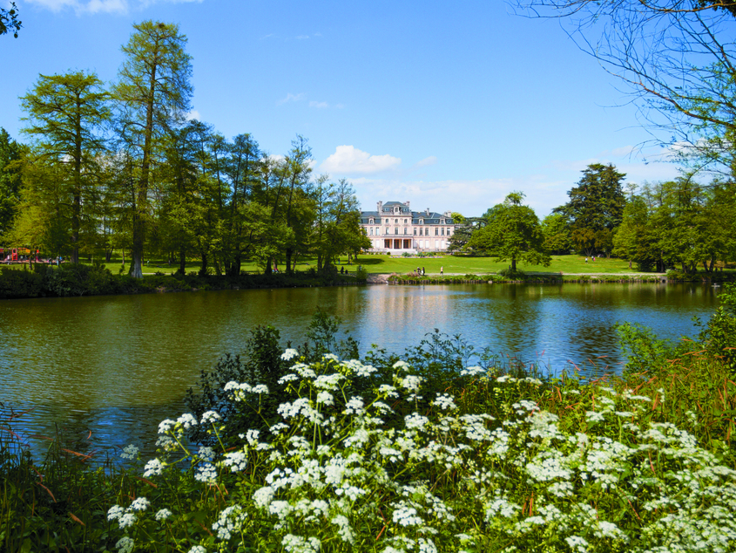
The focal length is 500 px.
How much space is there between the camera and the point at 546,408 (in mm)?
4746

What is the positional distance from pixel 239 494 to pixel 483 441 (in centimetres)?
231

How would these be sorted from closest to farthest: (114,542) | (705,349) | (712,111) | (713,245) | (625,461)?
(114,542) < (625,461) < (712,111) < (705,349) < (713,245)

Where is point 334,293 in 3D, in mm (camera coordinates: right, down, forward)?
(-2126, 1072, 31571)

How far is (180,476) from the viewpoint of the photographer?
325 centimetres

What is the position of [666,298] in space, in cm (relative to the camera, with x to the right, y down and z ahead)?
(1574, 117, 2722)

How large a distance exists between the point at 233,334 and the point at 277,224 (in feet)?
74.3

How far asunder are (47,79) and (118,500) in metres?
29.7

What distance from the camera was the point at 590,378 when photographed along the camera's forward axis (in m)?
7.74

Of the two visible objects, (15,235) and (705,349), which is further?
(15,235)

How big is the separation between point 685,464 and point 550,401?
7.43 feet

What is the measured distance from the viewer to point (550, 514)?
2.33 meters

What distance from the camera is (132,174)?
28.3 m

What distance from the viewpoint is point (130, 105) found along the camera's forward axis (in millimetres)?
28408

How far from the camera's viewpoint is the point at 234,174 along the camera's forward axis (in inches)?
1416

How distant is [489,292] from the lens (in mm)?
32617

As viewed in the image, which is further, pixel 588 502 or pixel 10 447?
pixel 10 447

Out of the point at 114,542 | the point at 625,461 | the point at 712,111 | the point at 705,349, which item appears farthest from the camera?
the point at 705,349

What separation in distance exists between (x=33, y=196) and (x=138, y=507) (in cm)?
2966

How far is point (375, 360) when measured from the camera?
19.5 feet

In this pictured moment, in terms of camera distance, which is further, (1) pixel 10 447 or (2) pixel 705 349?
(2) pixel 705 349

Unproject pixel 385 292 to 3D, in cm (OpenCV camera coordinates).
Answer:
(112, 107, 3337)

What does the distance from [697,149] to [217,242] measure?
98.7ft
